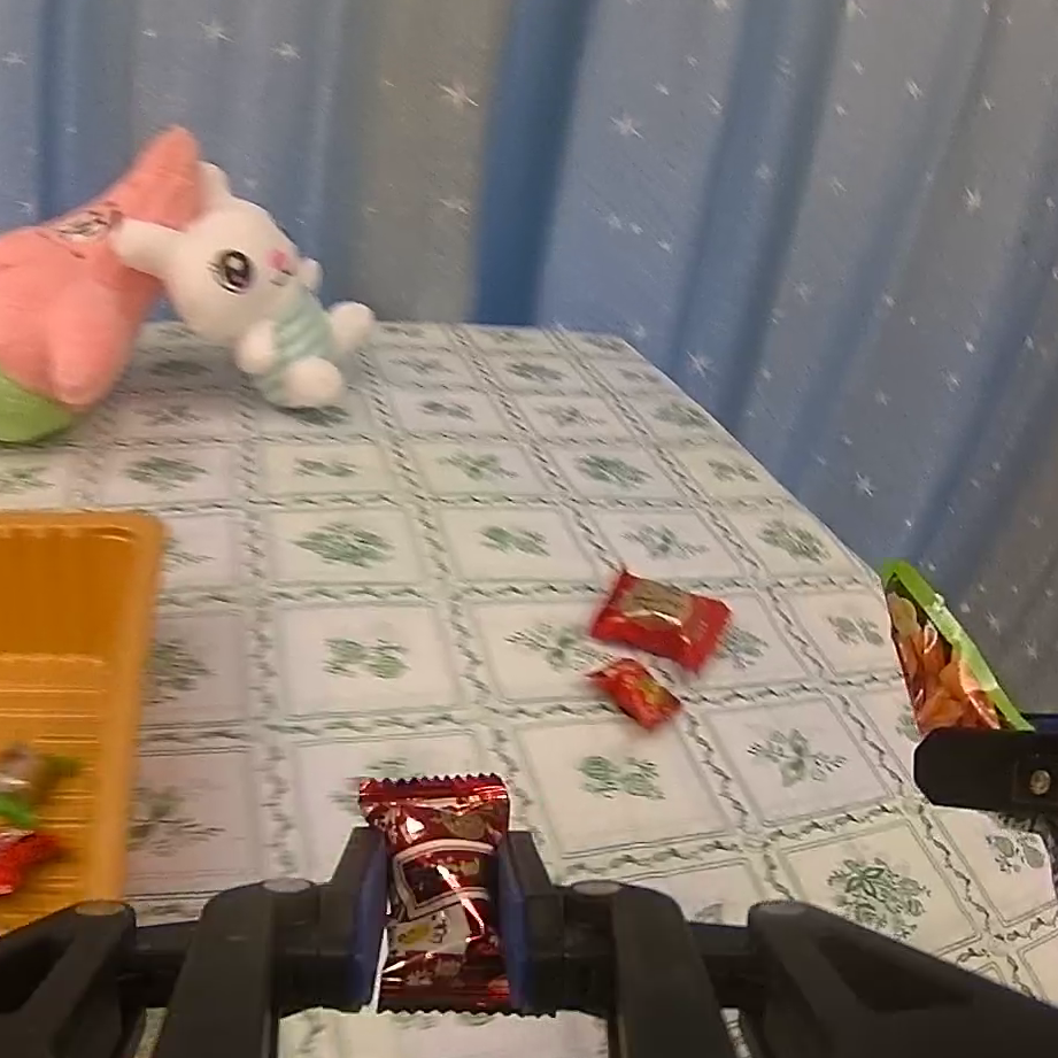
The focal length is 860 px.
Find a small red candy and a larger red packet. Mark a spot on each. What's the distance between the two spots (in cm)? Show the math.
Small red candy: pixel (638, 696), depth ≈ 39.7 cm
Larger red packet: pixel (661, 616), depth ≈ 43.0 cm
Offset in the image plane ≈ 4.3 cm
Depth offset = 43.0 − 39.7 = 3.3 cm
Distance = √(offset in the image plane² + depth offset²) = √(4.3² + 3.3²) = 5.4 cm
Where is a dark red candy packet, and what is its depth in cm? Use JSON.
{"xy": [442, 886], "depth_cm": 14.6}
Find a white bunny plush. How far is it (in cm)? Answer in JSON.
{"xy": [253, 283], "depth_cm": 52.6}
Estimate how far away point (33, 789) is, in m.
0.309
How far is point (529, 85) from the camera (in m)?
0.716
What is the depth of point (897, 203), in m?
0.746
